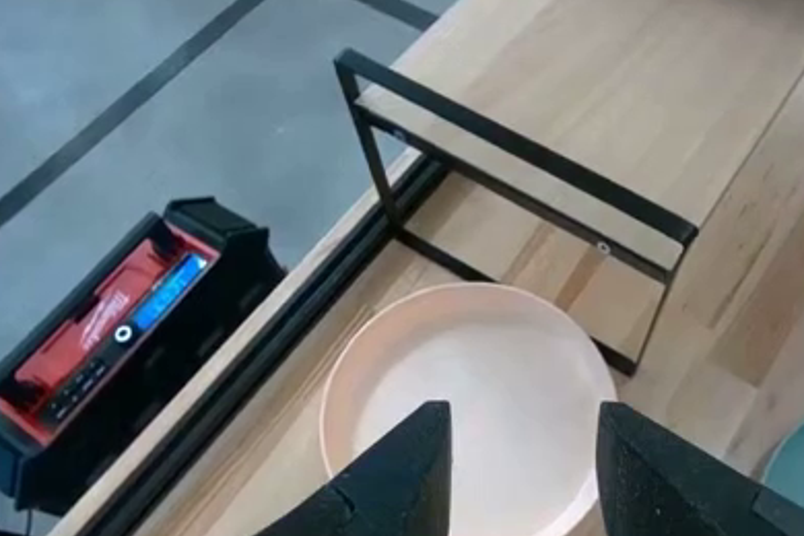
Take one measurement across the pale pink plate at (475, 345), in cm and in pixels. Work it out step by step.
Real size: about 18.6 cm
Opposite edges: (363, 328), (590, 507)
Size in pixels = sqrt((590 - 363)^2 + (507 - 328)^2) = 289 px
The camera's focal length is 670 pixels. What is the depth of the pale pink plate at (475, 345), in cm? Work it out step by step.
Depth = focal length * real size / size in pixels = 670 * 18.6 / 289 = 43.1 cm
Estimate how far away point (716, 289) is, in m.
0.471
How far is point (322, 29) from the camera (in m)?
1.859
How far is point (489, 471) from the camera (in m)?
0.420
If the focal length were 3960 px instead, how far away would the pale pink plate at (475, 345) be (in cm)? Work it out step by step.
Depth = focal length * real size / size in pixels = 3960 * 18.6 / 289 = 254.9 cm
